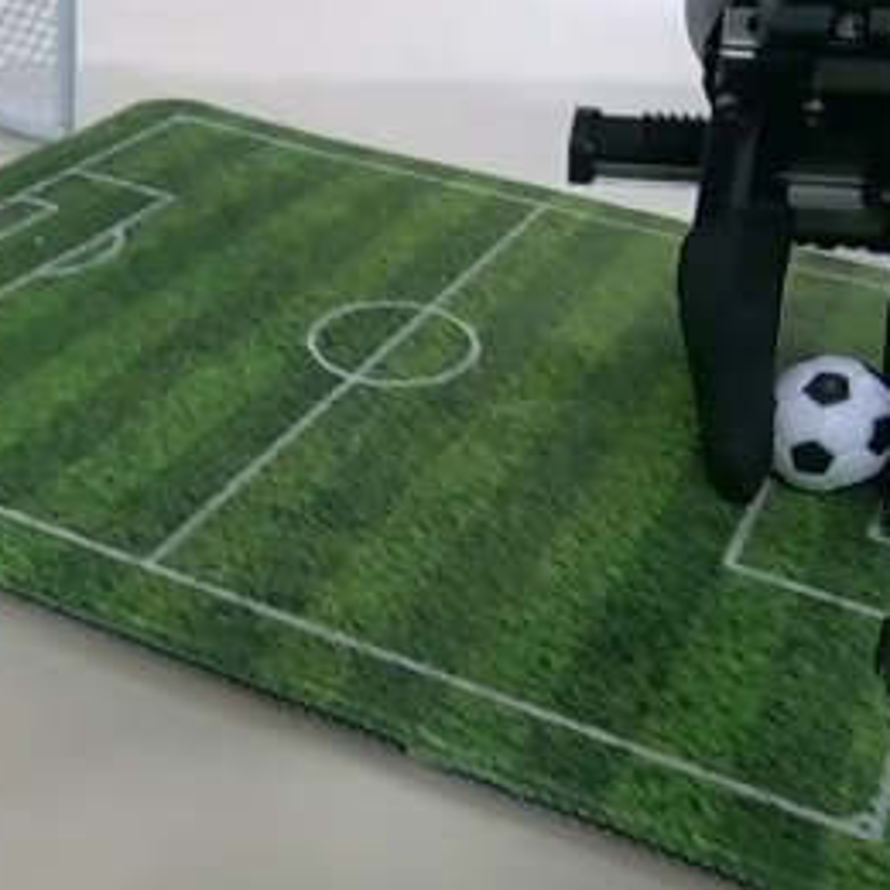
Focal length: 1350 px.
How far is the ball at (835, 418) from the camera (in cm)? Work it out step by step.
Physical size ≈ 2.2 cm
Edge pixels: (835, 357), (835, 487)
Apparent size = 487 - 357 = 130 px
Depth = focal length · physical size / apparent size = 1350 · 2.2 / 130 = 22.8 cm
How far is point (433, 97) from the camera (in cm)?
39.5
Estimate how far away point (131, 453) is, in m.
0.22
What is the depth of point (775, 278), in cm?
22.7
